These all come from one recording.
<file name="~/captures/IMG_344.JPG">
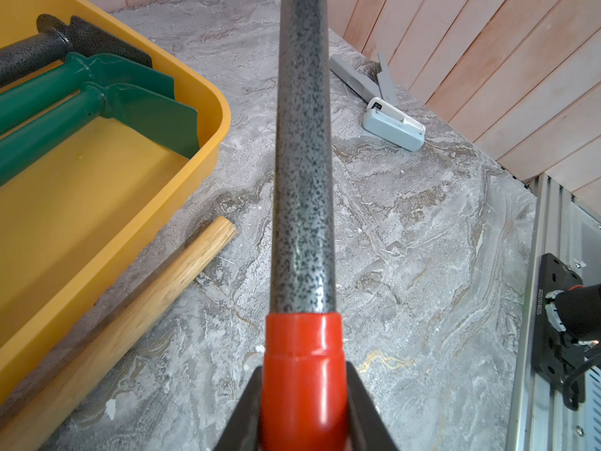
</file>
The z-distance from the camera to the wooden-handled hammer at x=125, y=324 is 19.6 cm.
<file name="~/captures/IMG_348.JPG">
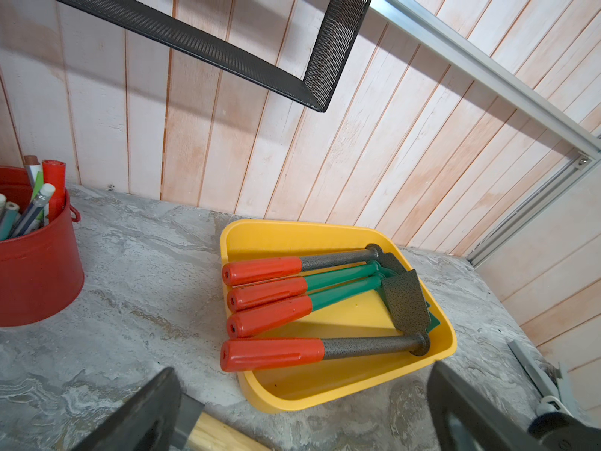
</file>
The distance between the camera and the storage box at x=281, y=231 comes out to 41.2 cm.
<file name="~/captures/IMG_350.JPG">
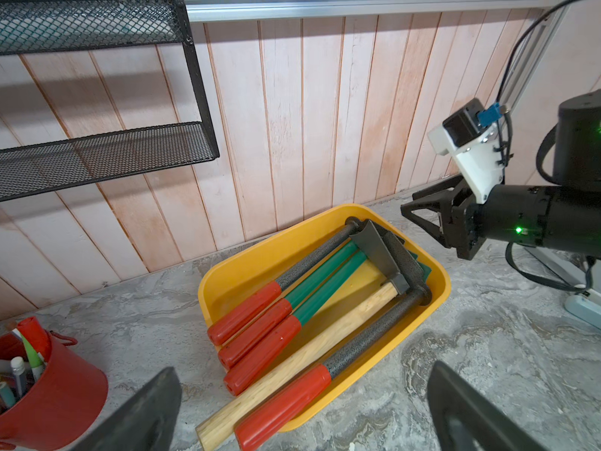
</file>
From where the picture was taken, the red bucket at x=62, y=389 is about 27.9 cm away.
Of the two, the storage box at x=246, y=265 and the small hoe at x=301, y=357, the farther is the storage box.
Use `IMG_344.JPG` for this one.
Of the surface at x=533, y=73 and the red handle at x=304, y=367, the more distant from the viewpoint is the surface at x=533, y=73.
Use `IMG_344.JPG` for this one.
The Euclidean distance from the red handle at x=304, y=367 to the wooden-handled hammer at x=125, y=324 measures 19.3 cm.
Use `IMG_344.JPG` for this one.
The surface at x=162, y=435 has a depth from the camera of 18.8 cm.
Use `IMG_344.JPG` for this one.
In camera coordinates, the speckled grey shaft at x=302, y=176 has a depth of 8.4 cm.
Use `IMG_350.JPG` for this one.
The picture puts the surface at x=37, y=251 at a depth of 40.5 cm.
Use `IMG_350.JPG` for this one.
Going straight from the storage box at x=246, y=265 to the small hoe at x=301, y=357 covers 18.2 cm.
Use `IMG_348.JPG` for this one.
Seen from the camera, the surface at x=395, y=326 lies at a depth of 44.1 cm.
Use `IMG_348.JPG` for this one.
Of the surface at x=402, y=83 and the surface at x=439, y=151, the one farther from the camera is the surface at x=439, y=151.
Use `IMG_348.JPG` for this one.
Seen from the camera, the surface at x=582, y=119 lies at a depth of 55.2 cm.
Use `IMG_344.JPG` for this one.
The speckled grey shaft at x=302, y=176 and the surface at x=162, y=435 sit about 22.0 cm from each other.
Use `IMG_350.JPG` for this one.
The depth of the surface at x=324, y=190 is 58.2 cm.
